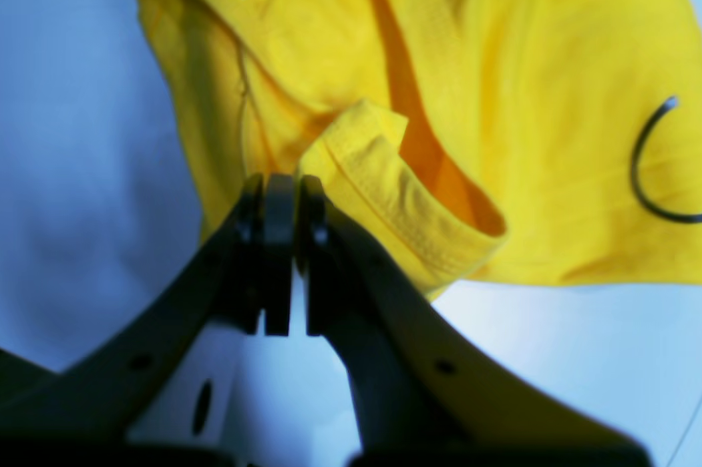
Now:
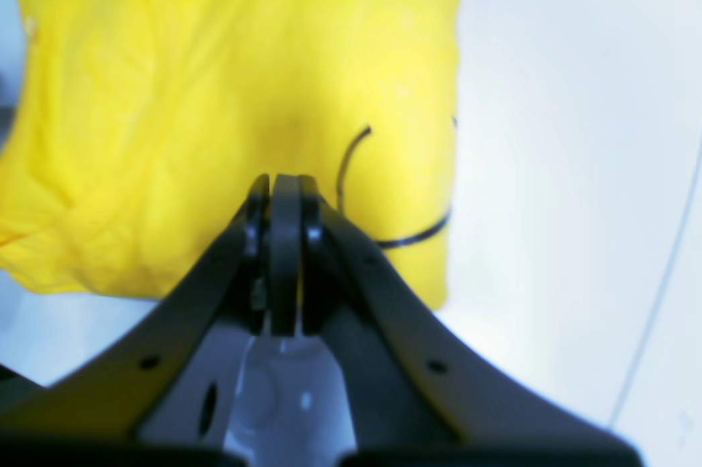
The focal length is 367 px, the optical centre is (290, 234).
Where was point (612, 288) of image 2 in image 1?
out of view
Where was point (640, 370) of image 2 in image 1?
out of view
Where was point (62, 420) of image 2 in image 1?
on the gripper
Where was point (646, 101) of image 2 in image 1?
out of view
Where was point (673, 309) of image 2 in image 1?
out of view
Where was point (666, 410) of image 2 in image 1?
out of view
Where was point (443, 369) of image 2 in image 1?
on the gripper
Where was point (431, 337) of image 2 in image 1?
on the gripper
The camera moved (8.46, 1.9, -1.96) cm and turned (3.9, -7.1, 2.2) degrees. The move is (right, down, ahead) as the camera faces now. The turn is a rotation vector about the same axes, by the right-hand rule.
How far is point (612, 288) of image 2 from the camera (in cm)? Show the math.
Match in image 1: out of view, so can't triangulate
Depth by eye ~ 16.2 cm
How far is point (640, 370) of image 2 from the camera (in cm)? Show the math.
Match in image 1: out of view, so can't triangulate
Depth by eye ~ 15.8 cm
